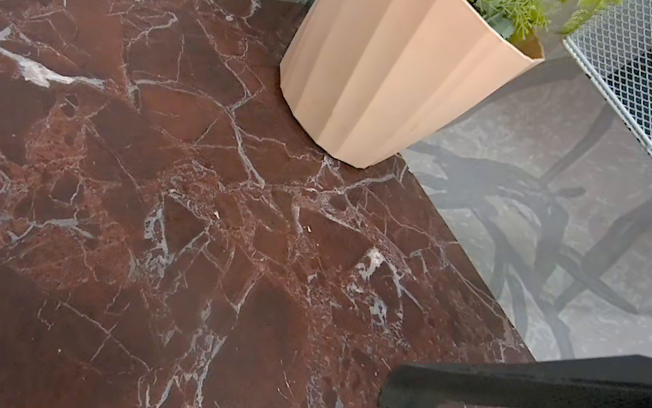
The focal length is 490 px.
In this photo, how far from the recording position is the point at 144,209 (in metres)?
0.34

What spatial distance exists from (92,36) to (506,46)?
0.34 metres

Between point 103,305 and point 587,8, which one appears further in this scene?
point 587,8

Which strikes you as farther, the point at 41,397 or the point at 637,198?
the point at 637,198

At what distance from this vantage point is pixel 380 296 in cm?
48.3

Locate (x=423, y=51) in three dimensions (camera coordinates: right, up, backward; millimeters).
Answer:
(74, 117, -447)

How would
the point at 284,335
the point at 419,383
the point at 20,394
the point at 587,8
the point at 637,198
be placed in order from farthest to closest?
the point at 637,198
the point at 587,8
the point at 284,335
the point at 20,394
the point at 419,383

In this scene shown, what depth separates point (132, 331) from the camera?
28.1 cm

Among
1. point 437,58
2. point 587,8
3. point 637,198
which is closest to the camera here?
point 437,58

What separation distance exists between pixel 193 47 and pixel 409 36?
198 mm

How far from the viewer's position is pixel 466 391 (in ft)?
0.48

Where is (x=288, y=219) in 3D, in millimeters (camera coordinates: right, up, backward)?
(-37, -14, -445)

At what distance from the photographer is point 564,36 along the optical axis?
1.742 feet

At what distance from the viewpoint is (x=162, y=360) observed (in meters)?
0.29

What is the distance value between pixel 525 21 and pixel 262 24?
27.1cm

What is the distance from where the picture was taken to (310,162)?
0.52 metres

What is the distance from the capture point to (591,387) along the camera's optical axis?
149mm

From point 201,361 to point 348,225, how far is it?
0.775 feet

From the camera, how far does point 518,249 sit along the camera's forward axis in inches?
27.51

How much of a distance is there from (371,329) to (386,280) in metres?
0.07

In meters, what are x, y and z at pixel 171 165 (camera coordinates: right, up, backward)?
(-0.124, 0.029, -0.377)

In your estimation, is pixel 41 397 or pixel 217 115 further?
pixel 217 115

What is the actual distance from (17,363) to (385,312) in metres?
0.33
